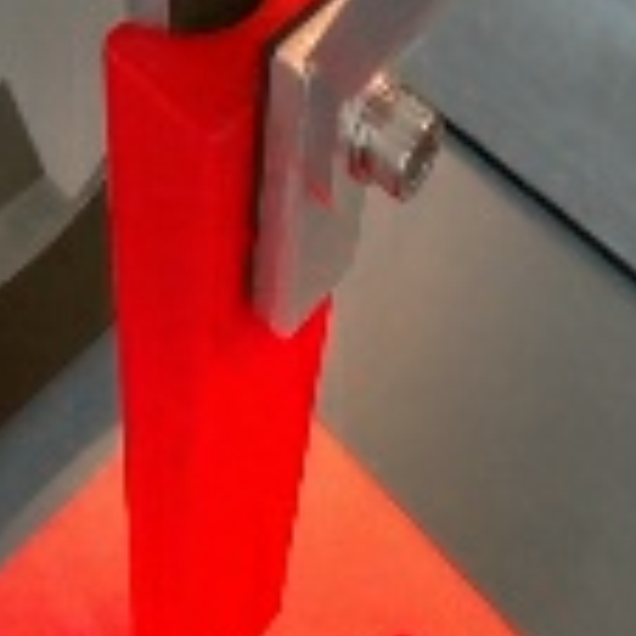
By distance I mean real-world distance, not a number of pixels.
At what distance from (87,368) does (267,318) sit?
0.827ft

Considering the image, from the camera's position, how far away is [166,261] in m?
0.144

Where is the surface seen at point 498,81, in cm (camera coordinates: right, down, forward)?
(8.8, -8.8, 46.6)

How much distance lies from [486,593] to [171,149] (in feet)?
0.823

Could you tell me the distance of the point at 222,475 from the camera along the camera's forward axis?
17.6cm

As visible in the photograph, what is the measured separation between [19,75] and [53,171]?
0.064m

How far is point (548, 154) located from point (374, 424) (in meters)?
0.147

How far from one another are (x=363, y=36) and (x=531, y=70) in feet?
1.164

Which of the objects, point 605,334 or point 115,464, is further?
point 605,334

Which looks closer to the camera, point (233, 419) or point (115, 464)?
point (233, 419)

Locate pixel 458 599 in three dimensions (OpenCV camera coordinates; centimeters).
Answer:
(4.4, 6.8, 28.8)

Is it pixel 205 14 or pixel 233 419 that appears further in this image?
pixel 233 419

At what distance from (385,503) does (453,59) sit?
231 mm

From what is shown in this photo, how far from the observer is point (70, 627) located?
268 millimetres

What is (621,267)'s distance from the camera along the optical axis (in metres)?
0.439

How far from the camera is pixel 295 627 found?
0.277m

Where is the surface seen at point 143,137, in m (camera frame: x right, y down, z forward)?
(-0.027, -0.021, 0.135)

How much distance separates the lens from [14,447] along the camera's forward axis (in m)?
0.358

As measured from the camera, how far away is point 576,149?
1.467 feet

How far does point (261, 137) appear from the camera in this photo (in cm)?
13.4

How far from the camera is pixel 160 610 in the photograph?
205 mm

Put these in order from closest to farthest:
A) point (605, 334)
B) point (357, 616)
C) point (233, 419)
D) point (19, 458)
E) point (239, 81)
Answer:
point (239, 81), point (233, 419), point (357, 616), point (19, 458), point (605, 334)

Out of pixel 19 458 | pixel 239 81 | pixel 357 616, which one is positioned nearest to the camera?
pixel 239 81
